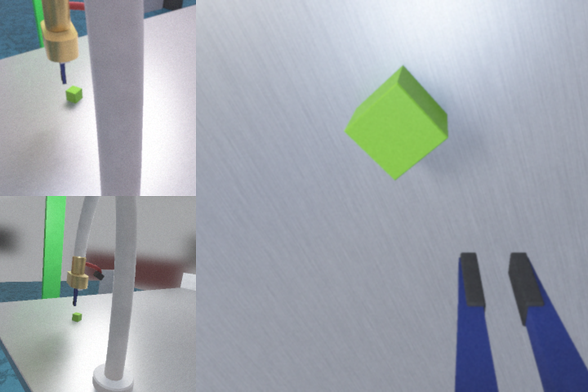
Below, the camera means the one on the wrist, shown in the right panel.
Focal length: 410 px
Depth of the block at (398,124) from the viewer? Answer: Roughly 6.2 inches.
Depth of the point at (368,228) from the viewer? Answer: Roughly 8.5 inches.
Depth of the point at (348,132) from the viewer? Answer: Roughly 6.3 inches.
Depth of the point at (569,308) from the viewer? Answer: Roughly 9.1 inches.
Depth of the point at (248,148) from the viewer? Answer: Roughly 7.9 inches.
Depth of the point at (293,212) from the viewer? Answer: Roughly 8.5 inches.
